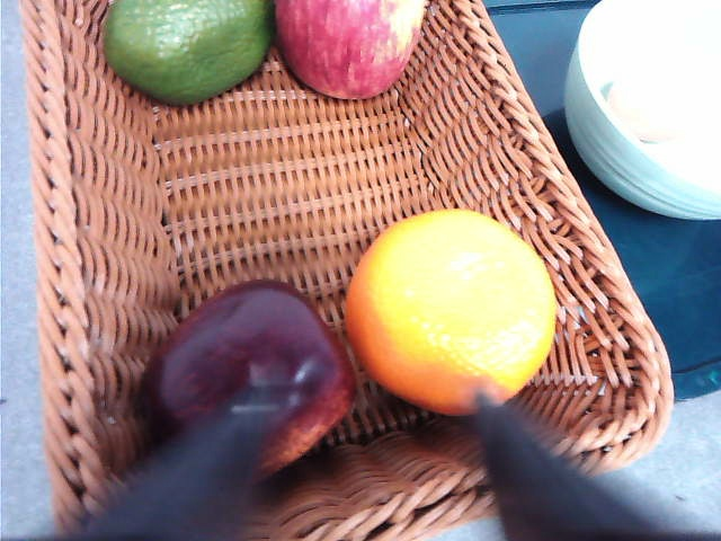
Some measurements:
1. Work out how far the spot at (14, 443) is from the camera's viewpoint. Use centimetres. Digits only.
19.2
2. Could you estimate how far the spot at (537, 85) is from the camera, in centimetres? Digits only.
31.9
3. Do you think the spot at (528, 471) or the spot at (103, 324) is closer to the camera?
spot at (528, 471)
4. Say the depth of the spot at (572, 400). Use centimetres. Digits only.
19.4
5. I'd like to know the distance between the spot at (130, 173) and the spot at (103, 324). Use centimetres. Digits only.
7.9
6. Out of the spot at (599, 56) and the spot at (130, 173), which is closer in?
spot at (130, 173)
